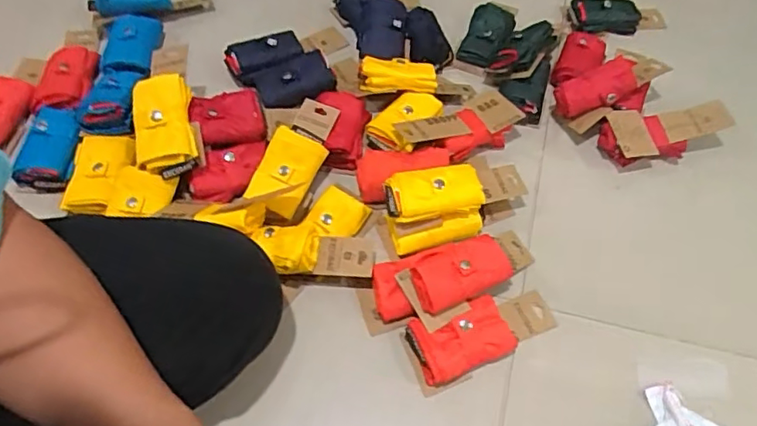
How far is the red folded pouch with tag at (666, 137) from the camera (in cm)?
74.2
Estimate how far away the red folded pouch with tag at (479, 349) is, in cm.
59.1
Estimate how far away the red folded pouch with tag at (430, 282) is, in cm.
61.3
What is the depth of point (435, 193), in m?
0.622
